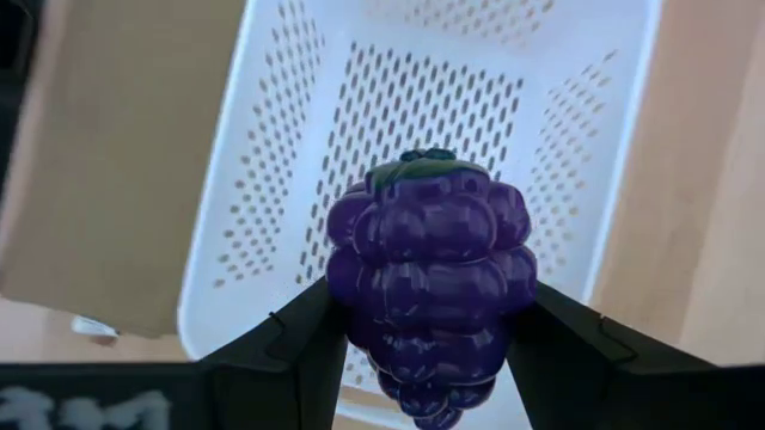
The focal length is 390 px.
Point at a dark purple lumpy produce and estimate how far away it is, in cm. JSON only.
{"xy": [432, 266], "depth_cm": 7.7}
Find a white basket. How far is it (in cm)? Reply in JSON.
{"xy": [500, 79], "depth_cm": 21.8}
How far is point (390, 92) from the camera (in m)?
0.221
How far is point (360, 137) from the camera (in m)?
0.223
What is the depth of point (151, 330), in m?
0.208
